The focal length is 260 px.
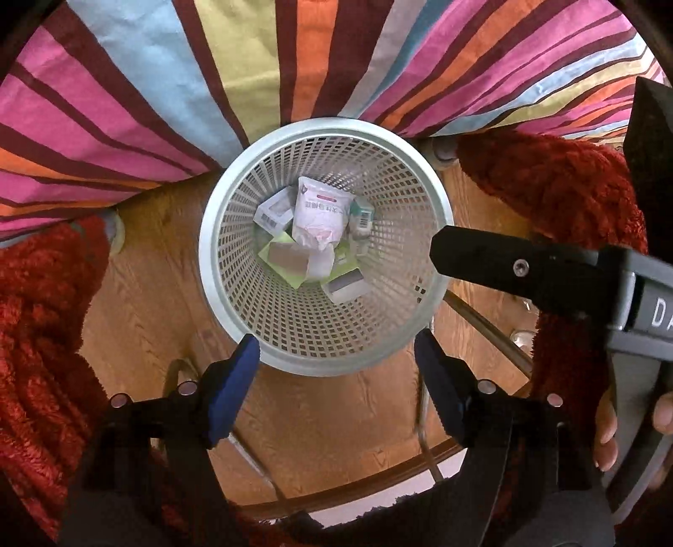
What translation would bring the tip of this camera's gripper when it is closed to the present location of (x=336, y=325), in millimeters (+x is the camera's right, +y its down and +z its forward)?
(1, 30, 183)

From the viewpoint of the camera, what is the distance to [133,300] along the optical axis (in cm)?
36.8

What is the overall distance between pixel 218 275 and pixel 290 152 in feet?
0.422

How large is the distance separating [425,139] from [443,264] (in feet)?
1.539

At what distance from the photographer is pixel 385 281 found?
344mm

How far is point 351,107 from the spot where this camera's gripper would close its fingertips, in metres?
0.165

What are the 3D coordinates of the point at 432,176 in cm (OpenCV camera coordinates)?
(9.5, -9.5, 22.9)

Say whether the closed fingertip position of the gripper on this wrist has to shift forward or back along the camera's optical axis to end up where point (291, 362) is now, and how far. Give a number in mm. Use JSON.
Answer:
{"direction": "forward", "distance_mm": 101}

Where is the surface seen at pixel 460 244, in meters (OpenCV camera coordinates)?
(0.043, -0.010, 0.082)

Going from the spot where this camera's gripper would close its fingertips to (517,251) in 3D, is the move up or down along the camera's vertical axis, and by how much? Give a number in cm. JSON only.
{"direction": "up", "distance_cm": 4.1}

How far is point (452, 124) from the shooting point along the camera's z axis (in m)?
0.229

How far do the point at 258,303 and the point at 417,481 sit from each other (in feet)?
2.587

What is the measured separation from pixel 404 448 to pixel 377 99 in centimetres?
87.3

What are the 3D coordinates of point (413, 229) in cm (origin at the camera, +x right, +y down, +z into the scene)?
(9.3, -5.2, 29.6)

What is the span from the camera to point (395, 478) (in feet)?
2.055

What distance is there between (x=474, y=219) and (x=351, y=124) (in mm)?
440

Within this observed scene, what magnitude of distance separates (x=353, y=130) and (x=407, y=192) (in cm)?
10.2

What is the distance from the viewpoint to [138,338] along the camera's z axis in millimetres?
385

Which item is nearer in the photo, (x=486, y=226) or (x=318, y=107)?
(x=318, y=107)

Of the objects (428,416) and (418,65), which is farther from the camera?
(428,416)

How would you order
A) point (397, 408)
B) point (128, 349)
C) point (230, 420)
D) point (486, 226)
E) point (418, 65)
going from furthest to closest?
point (397, 408) > point (486, 226) > point (128, 349) > point (418, 65) > point (230, 420)

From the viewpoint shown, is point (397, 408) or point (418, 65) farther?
point (397, 408)

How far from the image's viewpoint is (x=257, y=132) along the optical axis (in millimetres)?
174

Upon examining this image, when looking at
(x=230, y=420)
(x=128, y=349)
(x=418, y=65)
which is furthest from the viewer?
(x=128, y=349)

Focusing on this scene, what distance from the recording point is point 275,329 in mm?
267

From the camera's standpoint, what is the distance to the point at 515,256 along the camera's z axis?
0.203 feet

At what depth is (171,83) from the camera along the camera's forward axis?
0.246 feet
